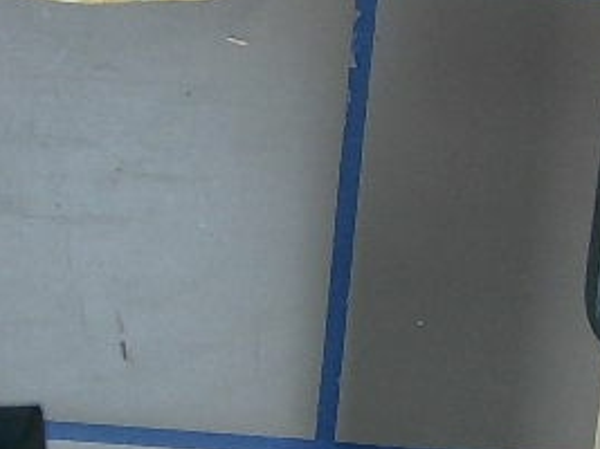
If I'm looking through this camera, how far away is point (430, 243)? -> 50.0cm.
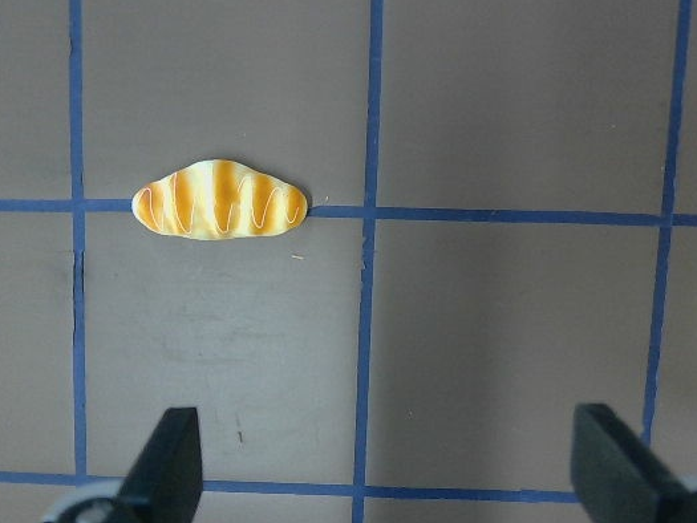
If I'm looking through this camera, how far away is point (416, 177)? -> 49.7cm.
